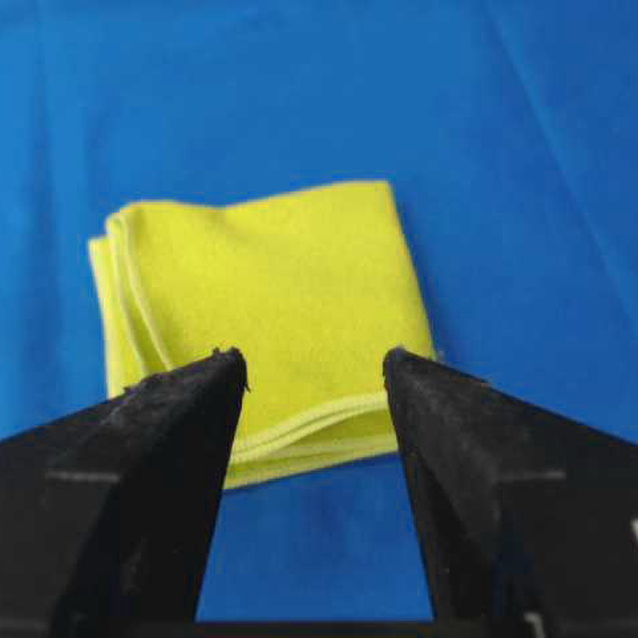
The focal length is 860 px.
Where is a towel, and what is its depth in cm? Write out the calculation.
Pixel: (266, 313)
Opposite edges: (106, 356), (427, 313)
Size in the image = sqrt((427 - 106)^2 + (356 - 313)^2) = 324 px
True size ≈ 15.0 cm
Depth = focal length * true size / size in the image = 860 * 15.0 / 324 = 39.8 cm
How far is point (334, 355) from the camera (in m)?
0.386
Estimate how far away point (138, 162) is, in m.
0.484
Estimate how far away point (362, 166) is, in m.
0.481
